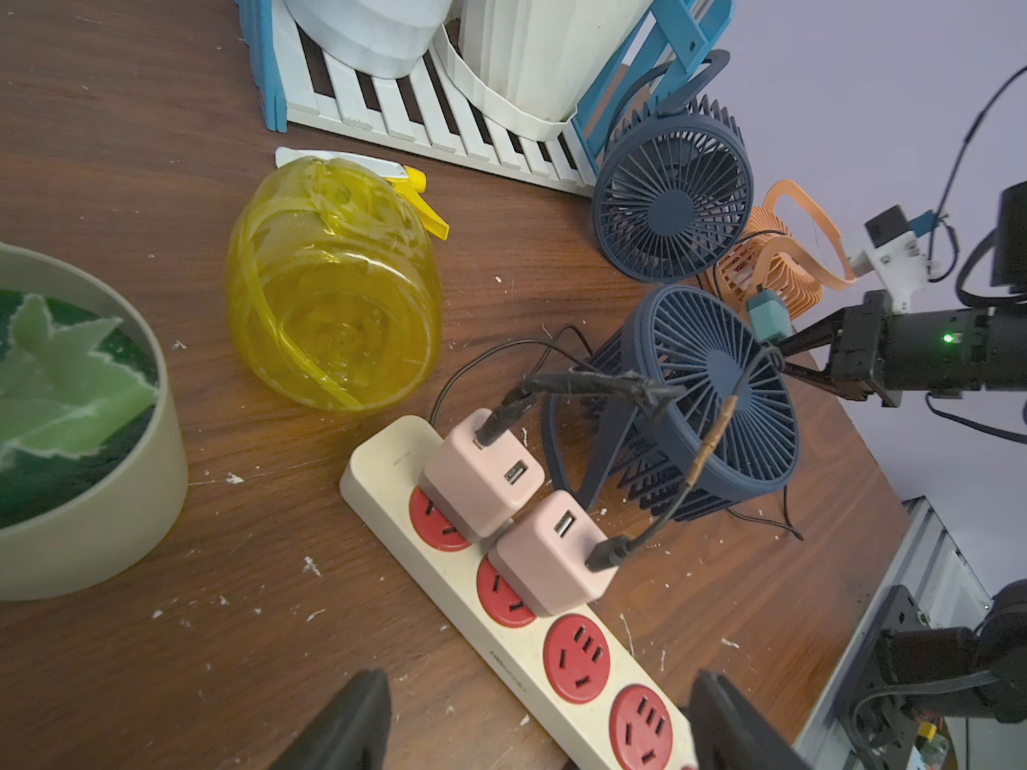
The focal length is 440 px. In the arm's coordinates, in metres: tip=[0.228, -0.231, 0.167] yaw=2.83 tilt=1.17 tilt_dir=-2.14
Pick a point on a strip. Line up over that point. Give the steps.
Strip: at (381, 460)
Spot straight below the gripper: (372, 727)
Error right in the image: about -0.026 m (measured in the arm's xy plane; from this camera angle, the point appears right of the landing spot)
Error up in the image: about 0.098 m
Image right, in the arm's axes = (cos(yaw), sin(yaw)) = (cos(2.83), sin(2.83)) = (-0.952, 0.307)
Image up, in the arm's axes = (-sin(yaw), cos(yaw)) = (-0.307, -0.952)
Move = error right * image right + error up * image up = -0.026 * (-0.952, 0.307) + 0.098 * (-0.307, -0.952) = (-0.005, -0.101) m
New position = tip + move = (0.228, -0.231) + (-0.005, -0.101) = (0.223, -0.332) m
Length of the move = sqrt((-0.005)^2 + (-0.101)^2) = 0.101 m
Lined up before moving (within 0.02 m)? 0.101 >= 0.02, so no
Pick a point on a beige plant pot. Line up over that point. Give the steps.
Beige plant pot: at (60, 520)
Spot straight below the gripper: (372, 727)
Error right in the image: about -0.108 m
Error up in the image: about 0.037 m
Image right, in the arm's axes = (cos(yaw), sin(yaw)) = (cos(2.83), sin(2.83)) = (-0.952, 0.307)
Image up, in the arm's axes = (-sin(yaw), cos(yaw)) = (-0.307, -0.952)
Move = error right * image right + error up * image up = -0.108 * (-0.952, 0.307) + 0.037 * (-0.307, -0.952) = (0.091, -0.068) m
New position = tip + move = (0.228, -0.231) + (0.091, -0.068) = (0.319, -0.299) m
Length of the move = sqrt(0.091^2 + (-0.068)^2) = 0.114 m
Lined up before moving (within 0.02 m)? 0.114 >= 0.02, so no
